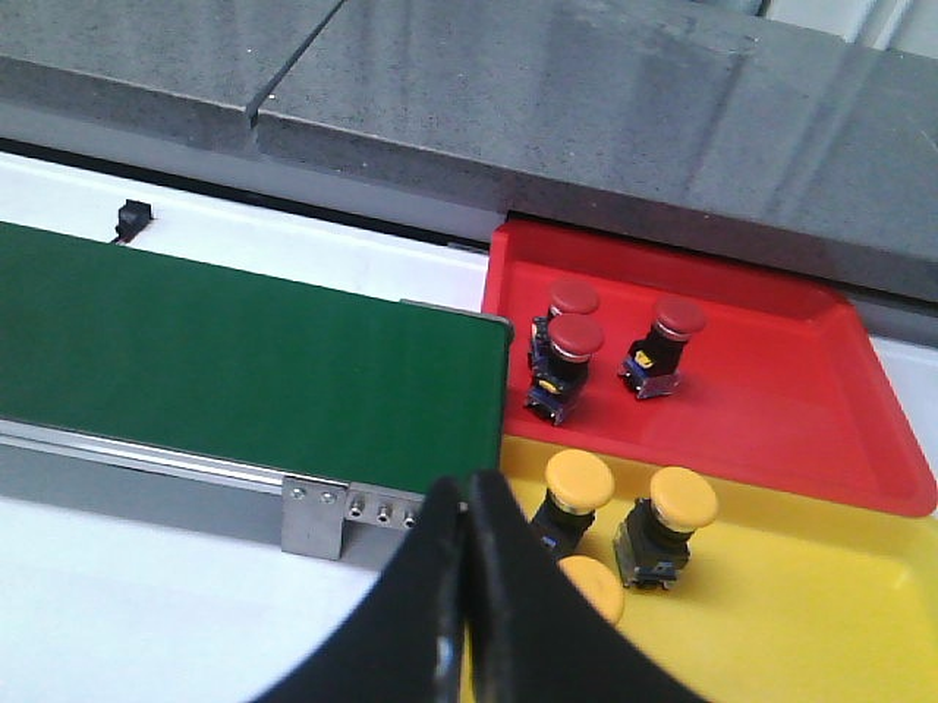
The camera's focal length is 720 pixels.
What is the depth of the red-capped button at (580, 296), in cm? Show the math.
Real size ≈ 3.5 cm
Endpoints: (550, 296), (598, 296)
Size in pixels = 598 - 550 = 48 px
Depth = focal length * real size / size in pixels = 720 * 3.5 / 48 = 52.5 cm
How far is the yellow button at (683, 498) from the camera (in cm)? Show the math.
Real size ≈ 3.6 cm
Endpoints: (668, 467), (698, 527)
Size in pixels = sqrt((698 - 668)^2 + (527 - 467)^2) = 67 px
Depth = focal length * real size / size in pixels = 720 * 3.6 / 67 = 38.7 cm
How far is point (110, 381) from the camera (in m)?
0.392
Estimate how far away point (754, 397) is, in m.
0.577
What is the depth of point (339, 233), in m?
0.652
